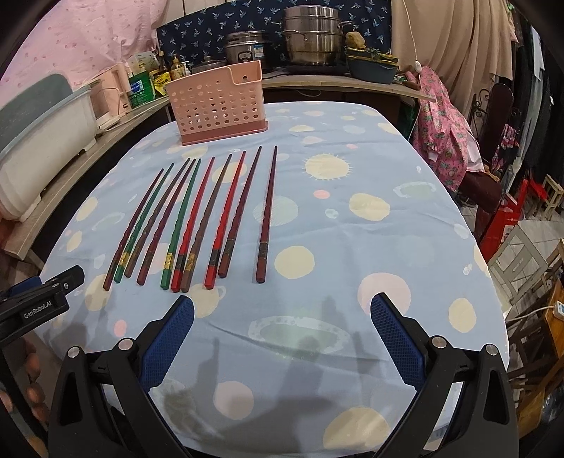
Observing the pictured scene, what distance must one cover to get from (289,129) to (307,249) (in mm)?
289

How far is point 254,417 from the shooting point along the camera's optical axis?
110 mm

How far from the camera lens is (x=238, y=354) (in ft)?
0.468

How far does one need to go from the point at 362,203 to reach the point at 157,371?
23.7cm

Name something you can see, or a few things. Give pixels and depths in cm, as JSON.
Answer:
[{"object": "worktop", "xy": [353, 169], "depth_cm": 28.0}]

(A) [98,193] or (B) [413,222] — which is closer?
(B) [413,222]

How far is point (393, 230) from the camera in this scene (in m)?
0.205

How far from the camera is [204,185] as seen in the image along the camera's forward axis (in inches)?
11.12

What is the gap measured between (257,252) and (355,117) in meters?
0.411

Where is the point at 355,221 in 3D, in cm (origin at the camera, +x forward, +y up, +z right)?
(21.8, 1.6, 7.5)

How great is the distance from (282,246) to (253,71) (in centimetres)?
37.2

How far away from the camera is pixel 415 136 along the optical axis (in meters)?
0.810

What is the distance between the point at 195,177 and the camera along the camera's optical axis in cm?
30.1

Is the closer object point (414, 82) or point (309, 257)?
point (309, 257)

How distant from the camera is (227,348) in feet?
0.477

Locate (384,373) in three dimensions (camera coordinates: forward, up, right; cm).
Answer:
(12.2, -9.7, 7.2)

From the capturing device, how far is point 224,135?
1.284 ft

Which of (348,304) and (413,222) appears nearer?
(348,304)
